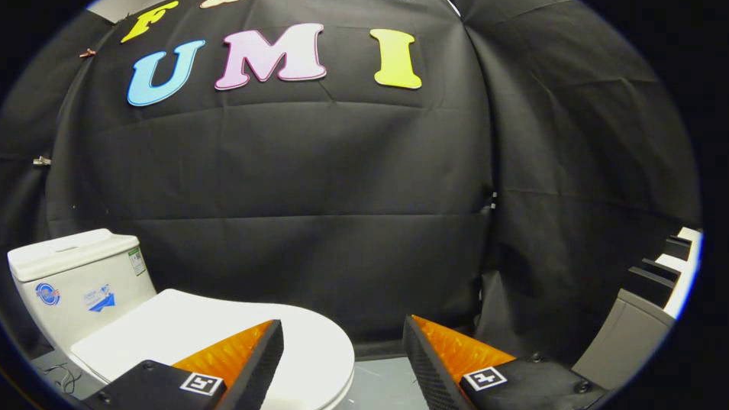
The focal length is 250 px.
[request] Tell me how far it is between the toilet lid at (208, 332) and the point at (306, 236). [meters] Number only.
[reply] 0.435
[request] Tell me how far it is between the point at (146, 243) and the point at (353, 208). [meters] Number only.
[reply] 0.680
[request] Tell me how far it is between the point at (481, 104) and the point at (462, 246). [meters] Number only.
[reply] 0.636
